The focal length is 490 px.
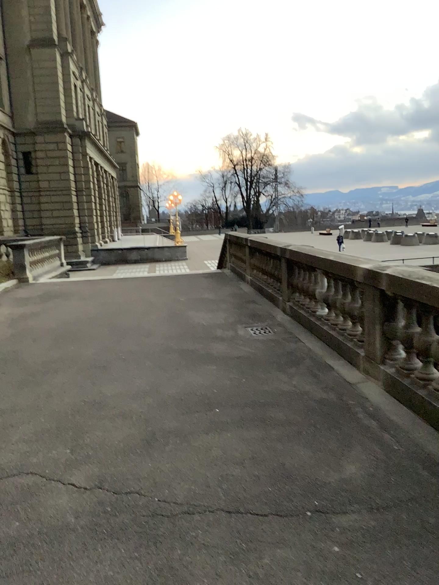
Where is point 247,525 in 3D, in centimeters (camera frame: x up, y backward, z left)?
(-122, -248, -14)

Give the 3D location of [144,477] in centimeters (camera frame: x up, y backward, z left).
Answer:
(-115, -292, 45)

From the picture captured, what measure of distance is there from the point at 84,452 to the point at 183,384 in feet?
4.59

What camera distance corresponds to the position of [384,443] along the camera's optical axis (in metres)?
3.36

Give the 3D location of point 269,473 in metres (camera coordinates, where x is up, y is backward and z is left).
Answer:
(-1.14, -2.97, -0.31)

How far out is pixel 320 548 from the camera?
2316 millimetres

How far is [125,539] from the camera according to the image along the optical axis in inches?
93.1

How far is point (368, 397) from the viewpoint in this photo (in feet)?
13.7

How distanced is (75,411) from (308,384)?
2.08 m

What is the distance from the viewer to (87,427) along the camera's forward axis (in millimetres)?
3623

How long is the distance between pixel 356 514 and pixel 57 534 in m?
1.54

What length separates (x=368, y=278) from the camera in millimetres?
4336

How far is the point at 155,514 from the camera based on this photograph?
8.41 ft

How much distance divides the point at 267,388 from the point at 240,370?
0.54 meters

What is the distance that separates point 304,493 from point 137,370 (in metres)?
2.49

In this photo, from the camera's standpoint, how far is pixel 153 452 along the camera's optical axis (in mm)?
3219

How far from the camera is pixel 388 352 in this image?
14.3ft
